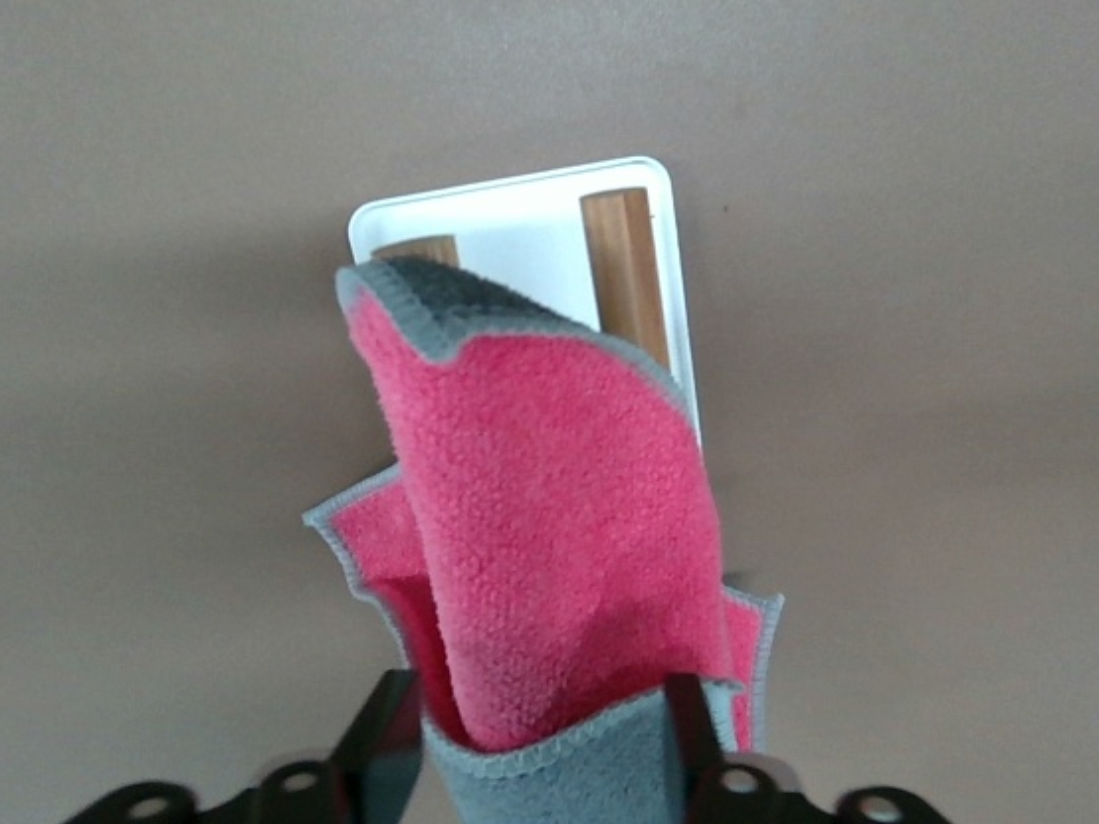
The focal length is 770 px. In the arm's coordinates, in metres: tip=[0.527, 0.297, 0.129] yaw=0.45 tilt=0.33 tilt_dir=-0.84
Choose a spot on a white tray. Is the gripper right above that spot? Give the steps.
White tray: at (515, 228)
Going straight down, the gripper lands at: (542, 710)
Gap right in the picture ≈ 0.000 m
Gap up in the picture ≈ 0.081 m
Picture right, in the arm's axes = (cos(yaw), sin(yaw)) = (cos(0.45), sin(0.45)) = (0.900, 0.435)
Picture up, in the arm's axes = (-sin(yaw), cos(yaw)) = (-0.435, 0.900)
Move = gap right · picture right + gap up · picture up = 0.000 · (0.900, 0.435) + 0.081 · (-0.435, 0.900) = (-0.035, 0.073) m
Target = tip + move = (0.527, 0.297) + (-0.035, 0.073) = (0.492, 0.370) m
Length of the move = √((-0.035)² + 0.073²) = 0.081 m
Lined up (within 0.02 m)? 0.081 ≥ 0.02, so no
